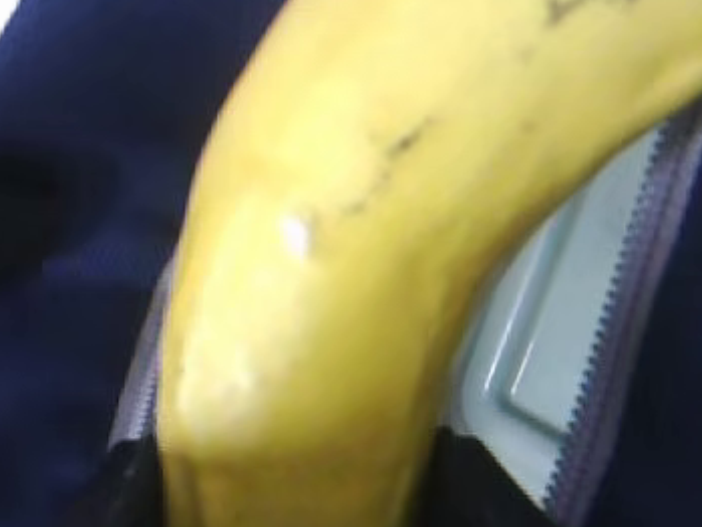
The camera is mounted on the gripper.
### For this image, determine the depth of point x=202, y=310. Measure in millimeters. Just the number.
94

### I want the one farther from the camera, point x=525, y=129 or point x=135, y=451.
point x=135, y=451

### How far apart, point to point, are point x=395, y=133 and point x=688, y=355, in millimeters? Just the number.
38

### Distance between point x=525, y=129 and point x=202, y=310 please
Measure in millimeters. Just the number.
34

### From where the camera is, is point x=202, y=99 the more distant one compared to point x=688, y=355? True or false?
true

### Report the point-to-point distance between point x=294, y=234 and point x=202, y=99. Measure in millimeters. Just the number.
71

